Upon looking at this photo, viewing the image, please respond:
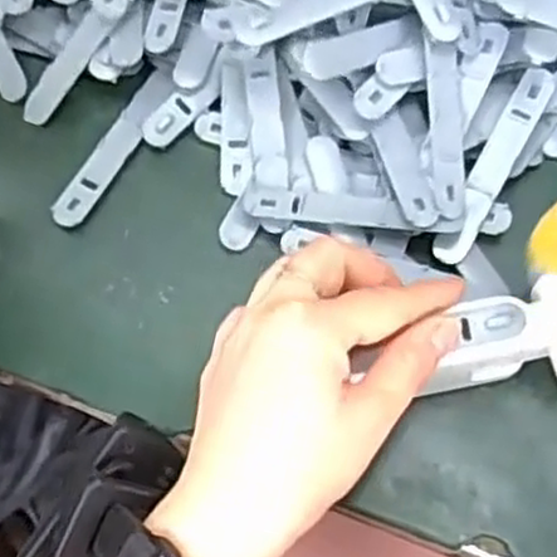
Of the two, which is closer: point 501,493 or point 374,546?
point 501,493

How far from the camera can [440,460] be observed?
359 millimetres

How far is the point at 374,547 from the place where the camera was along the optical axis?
509 millimetres

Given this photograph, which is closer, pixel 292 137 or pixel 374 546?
pixel 292 137

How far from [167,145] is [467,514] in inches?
8.57

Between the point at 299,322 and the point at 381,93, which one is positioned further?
the point at 381,93

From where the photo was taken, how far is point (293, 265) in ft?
1.099

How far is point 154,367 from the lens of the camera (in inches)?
15.40

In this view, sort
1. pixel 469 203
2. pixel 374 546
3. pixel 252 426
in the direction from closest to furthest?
pixel 252 426
pixel 469 203
pixel 374 546

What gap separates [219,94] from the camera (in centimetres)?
43.6

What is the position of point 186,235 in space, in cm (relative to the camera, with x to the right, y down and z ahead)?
(-4.1, -1.8, 41.7)

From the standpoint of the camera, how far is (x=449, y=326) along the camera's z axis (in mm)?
332

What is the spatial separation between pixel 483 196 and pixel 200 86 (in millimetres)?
142

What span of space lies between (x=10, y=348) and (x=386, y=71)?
0.204 meters

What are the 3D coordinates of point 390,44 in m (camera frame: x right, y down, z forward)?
(0.049, -0.100, 0.404)

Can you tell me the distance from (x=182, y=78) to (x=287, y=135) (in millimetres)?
60

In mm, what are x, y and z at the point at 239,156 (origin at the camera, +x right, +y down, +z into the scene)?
(-17, -55, 425)

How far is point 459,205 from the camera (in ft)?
1.257

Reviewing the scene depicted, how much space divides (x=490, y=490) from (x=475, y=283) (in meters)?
0.092

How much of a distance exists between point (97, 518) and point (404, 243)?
0.179 metres

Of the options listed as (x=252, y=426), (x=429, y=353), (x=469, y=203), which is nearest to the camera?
(x=252, y=426)

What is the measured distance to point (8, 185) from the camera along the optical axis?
1.440 ft

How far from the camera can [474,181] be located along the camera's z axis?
0.397 meters
